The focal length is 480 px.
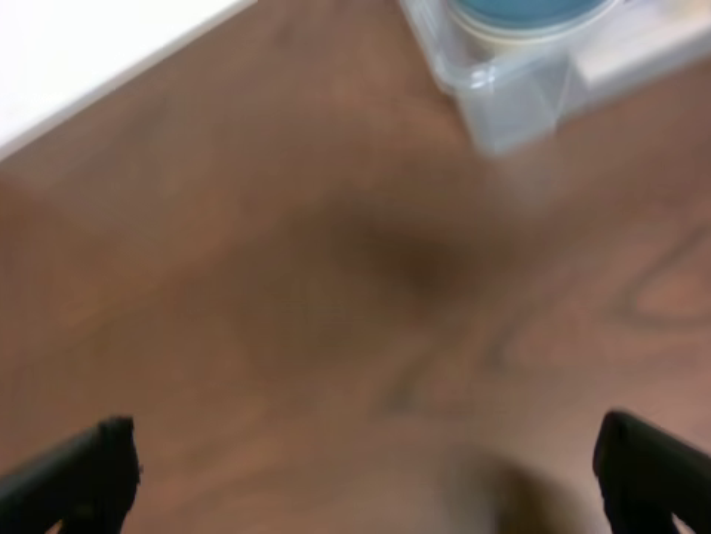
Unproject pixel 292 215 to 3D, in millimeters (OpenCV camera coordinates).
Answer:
(-68, -55, 520)

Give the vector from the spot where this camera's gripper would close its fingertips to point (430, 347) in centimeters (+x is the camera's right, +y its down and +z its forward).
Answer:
(6.7, 3.8, 33.2)

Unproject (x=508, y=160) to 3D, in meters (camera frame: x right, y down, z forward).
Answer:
(0.146, -0.101, 0.457)

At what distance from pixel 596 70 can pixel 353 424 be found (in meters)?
0.392

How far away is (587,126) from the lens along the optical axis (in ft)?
1.448

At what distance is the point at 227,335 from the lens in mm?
501

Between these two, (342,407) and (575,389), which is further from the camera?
(342,407)

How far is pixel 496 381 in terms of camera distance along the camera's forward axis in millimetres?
400

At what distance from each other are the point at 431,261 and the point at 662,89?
0.844ft

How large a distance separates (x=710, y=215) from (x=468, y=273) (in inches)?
7.75

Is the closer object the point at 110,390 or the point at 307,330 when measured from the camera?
the point at 307,330

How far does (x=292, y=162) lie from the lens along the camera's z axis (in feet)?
1.779

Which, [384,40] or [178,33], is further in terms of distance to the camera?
[178,33]

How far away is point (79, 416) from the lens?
534mm

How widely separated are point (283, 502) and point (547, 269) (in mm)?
311

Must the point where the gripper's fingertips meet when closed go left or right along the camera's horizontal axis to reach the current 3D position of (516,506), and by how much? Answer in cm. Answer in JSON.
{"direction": "right", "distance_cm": 12.5}

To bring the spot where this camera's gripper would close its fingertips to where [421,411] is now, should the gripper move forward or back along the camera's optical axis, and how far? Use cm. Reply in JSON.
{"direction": "forward", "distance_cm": 31.8}

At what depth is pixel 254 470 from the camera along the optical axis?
44.7 cm

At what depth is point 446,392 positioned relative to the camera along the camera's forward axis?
0.411 meters

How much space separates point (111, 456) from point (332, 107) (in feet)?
1.673

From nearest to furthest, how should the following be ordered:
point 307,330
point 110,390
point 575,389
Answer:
point 575,389, point 307,330, point 110,390

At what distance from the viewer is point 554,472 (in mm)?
367

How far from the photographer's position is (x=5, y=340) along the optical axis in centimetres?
61.0

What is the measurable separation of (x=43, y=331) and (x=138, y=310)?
0.480 feet

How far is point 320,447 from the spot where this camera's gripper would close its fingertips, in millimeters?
362

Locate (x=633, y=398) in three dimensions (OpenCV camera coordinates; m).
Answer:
(0.212, 0.100, 0.364)

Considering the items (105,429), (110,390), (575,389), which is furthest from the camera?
(110,390)
